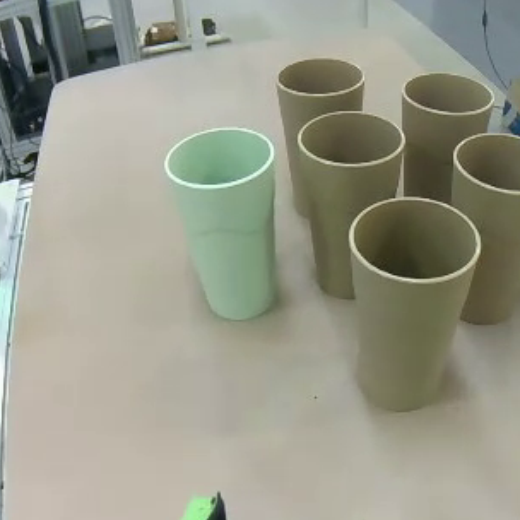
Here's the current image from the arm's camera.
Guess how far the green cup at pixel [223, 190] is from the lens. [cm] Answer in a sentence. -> From the viewpoint of this photo, the green cup at pixel [223, 190] is 44.3 cm away.
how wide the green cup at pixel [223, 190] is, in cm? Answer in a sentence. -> The green cup at pixel [223, 190] is approximately 7.4 cm in width.
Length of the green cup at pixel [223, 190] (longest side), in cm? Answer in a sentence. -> From one end to the other, the green cup at pixel [223, 190] is roughly 17.0 cm.
